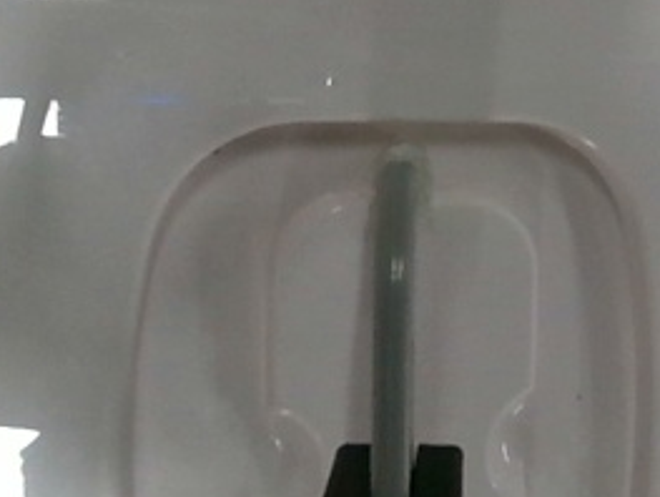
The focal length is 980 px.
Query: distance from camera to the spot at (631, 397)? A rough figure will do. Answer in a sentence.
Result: That's 195 millimetres.
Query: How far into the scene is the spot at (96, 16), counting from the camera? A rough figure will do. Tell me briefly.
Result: 176 millimetres from the camera.
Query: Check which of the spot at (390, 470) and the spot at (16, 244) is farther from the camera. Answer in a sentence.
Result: That would be the spot at (16, 244).
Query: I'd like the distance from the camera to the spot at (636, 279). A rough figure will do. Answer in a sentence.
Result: It's about 191 millimetres away.
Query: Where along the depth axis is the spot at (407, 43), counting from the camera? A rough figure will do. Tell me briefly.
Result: About 179 millimetres.
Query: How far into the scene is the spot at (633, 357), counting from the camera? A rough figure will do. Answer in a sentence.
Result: I'd estimate 194 millimetres.
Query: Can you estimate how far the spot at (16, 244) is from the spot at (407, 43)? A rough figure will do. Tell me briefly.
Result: approx 80 millimetres
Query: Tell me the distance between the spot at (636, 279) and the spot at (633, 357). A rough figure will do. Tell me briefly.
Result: Looks like 16 millimetres.
